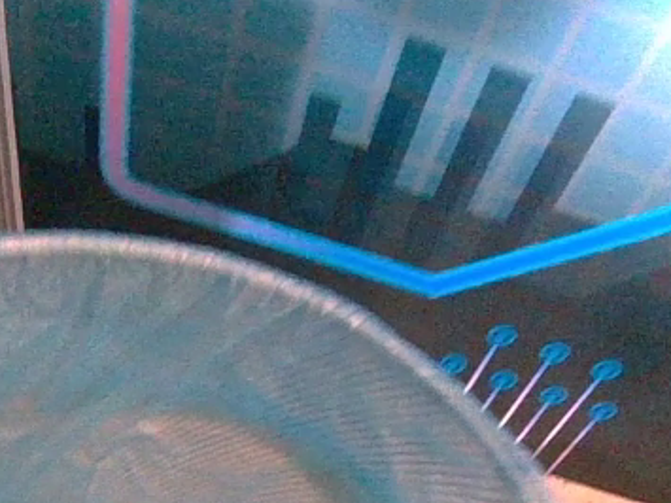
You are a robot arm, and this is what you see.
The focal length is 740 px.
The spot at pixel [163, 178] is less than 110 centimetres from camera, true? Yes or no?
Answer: yes
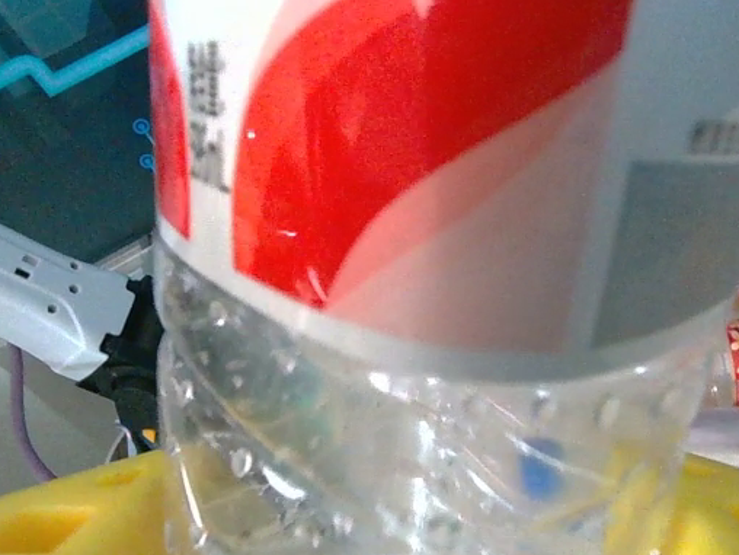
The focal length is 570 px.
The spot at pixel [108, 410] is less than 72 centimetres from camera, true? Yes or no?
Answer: yes
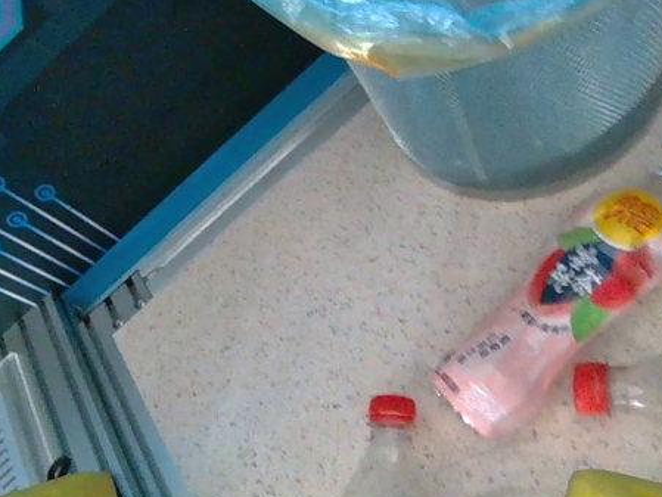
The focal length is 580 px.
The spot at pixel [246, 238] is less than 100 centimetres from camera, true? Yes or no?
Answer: yes
